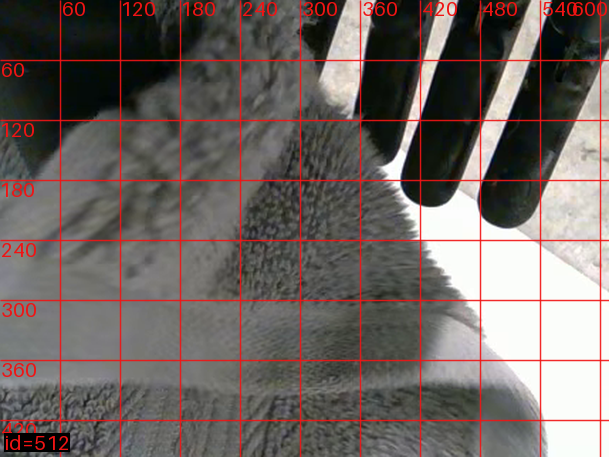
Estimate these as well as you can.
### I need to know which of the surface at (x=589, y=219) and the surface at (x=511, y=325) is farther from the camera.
The surface at (x=589, y=219)

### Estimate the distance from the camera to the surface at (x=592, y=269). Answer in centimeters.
58.8 cm

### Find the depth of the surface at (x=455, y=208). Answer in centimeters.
55.6 cm

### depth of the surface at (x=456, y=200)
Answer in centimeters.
57.6 cm

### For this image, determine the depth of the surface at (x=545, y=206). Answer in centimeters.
58.8 cm

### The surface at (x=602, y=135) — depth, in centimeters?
55.0 cm

